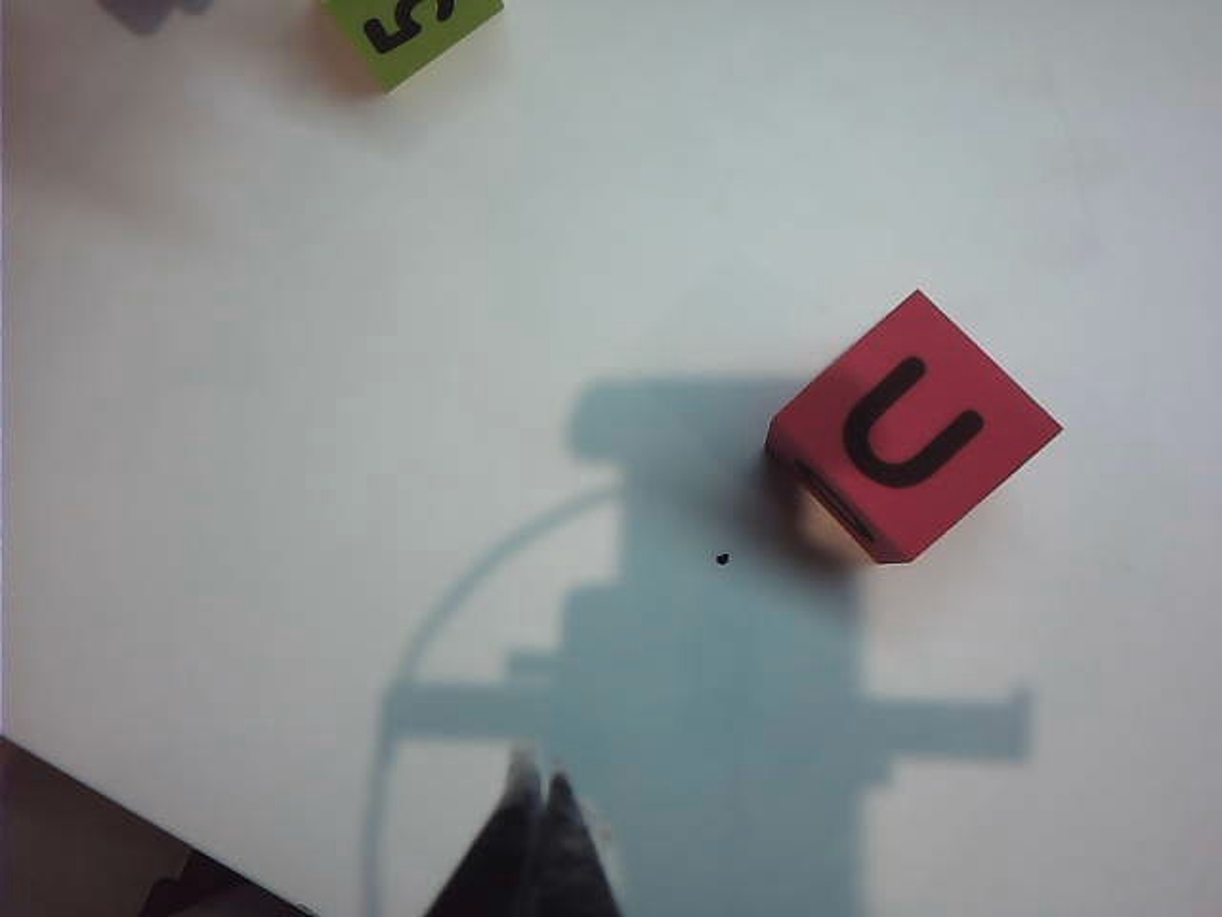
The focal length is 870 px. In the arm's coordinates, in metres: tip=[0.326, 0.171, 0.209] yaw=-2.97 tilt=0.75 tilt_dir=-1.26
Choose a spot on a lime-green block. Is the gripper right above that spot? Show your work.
Lime-green block: at (401, 37)
Spot straight below the gripper: (668, 685)
Gap right in the picture ≈ -0.089 m
Gap up in the picture ≈ 0.207 m
Picture right, in the arm's axes = (cos(yaw), sin(yaw)) = (cos(-2.97), sin(-2.97)) = (-0.985, -0.171)
Picture up, in the arm's axes = (-sin(yaw), cos(yaw)) = (0.171, -0.985)
Move = gap right × picture right + gap up × picture up = -0.089 × (-0.985, -0.171) + 0.207 × (0.171, -0.985) = (0.123, -0.189) m
Goal = tip + move = (0.326, 0.171) + (0.123, -0.189) = (0.449, -0.018) m
Distance to move = √(0.123² + (-0.189)²) = 0.225 m
Lined up (within 0.02 m)? 0.225 ≥ 0.02, so no
